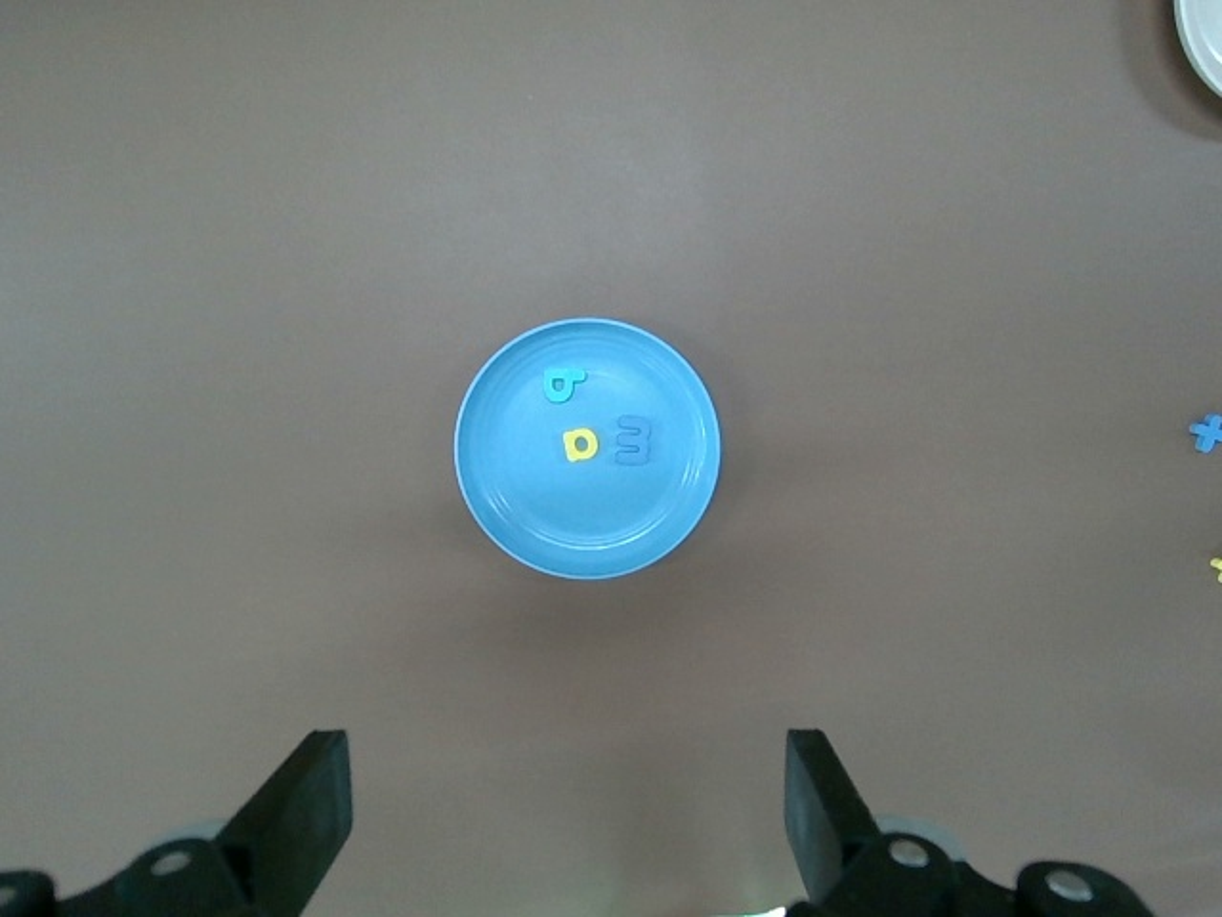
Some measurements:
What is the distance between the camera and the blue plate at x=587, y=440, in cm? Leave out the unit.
56.6
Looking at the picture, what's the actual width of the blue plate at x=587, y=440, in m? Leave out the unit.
0.196
